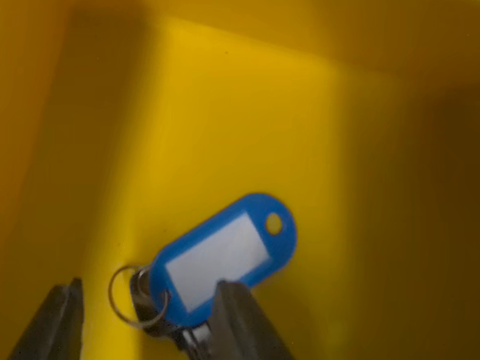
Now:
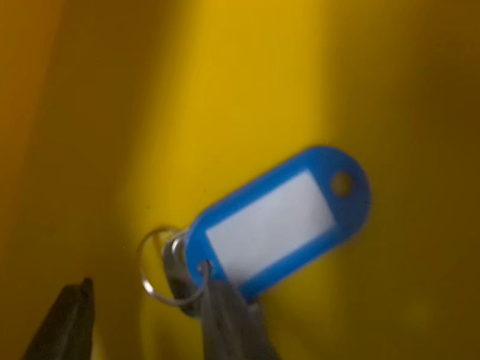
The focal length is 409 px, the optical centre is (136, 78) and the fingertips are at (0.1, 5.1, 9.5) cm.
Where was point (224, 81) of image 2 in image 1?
[181, 136]
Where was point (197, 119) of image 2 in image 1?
[159, 168]
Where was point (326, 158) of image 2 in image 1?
[261, 203]
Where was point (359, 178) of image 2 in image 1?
[287, 219]
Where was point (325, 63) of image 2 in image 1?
[262, 120]
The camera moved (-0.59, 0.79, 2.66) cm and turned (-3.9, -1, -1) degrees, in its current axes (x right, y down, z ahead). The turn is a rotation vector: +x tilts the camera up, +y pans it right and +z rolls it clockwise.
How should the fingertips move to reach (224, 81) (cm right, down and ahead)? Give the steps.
Same point in image 1: (181, 136)
Lens distortion: small
Corrected for the turn = (181, 136) rotated by (3.9, 1, 1) degrees = (187, 109)
Parallax in x = 187 - 224 = -37 px
Pixels from centre = 187 - 136 = 51 px
Depth = (focal length * move right - pixels from centre * move ahead) / parallax = (409 * (-0.59) - 51 * 2.66) / (-37) = (-241.31 - 135.66) / (-37) = -376.97 / (-37) = 10.2 cm
Right of the camera = (x - centre x) * depth / focal length = (224 - 136) * 10.2 / 409 = 2.2 cm
Down from the camera = (y - centre y) * depth / focal length = (81 - 78) * 10.2 / 409 = 0.1 cm
From the fingertips = (right, down, depth) - fingertips = (2.2, 0.1, 10.2) - (0.1, 5.1, 9.5) = (2.1, -5.0, 0.7) cm
Between the fingers? no
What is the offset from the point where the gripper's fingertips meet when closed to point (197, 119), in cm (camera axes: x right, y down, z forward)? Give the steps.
Same point in image 1: (159, 168)
Lens distortion: small
Corrected for the turn = (159, 168) rotated by (3.9, 1, 1) degrees = (165, 140)
Parallax in x = 165 - 197 = -32 px
Pixels from centre = 165 - 136 = 29 px
Depth = (focal length * move right - pixels from centre * move ahead) / parallax = (409 * (-0.59) - 29 * 2.66) / (-32) = (-241.31 - 77.14) / (-32) = -318.45 / (-32) = 10.0 cm
Right of the camera = (x - centre x) * depth / focal length = (197 - 136) * 10.0 / 409 = 1.5 cm
Down from the camera = (y - centre y) * depth / focal length = (119 - 78) * 10.0 / 409 = 1.0 cm
From the fingertips = (right, down, depth) - fingertips = (1.5, 1.0, 10.0) - (0.1, 5.1, 9.5) = (1.4, -4.1, 0.5) cm
Between the fingers? no
